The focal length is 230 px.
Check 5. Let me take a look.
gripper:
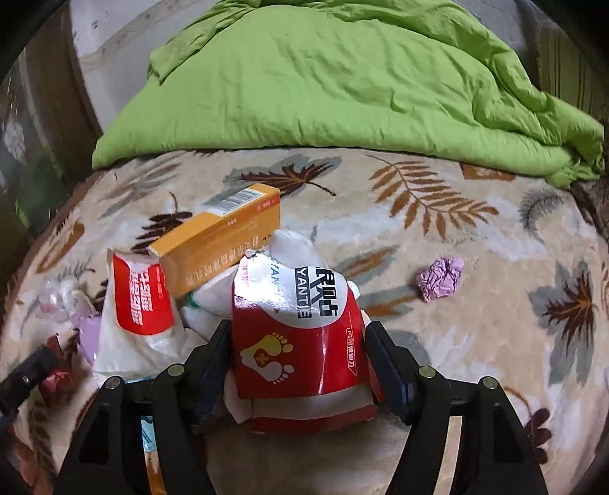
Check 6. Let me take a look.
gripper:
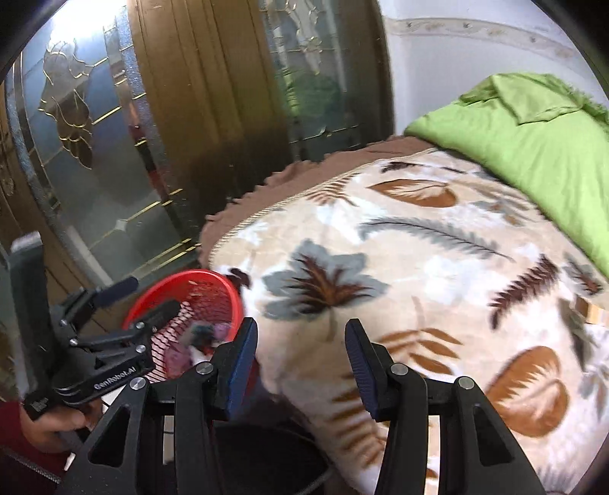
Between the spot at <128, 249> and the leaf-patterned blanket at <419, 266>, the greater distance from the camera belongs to the spot at <128, 249>.
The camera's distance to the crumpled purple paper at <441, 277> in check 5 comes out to 13.7 centimeters.
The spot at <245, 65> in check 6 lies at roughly 53.5 centimeters from the camera.
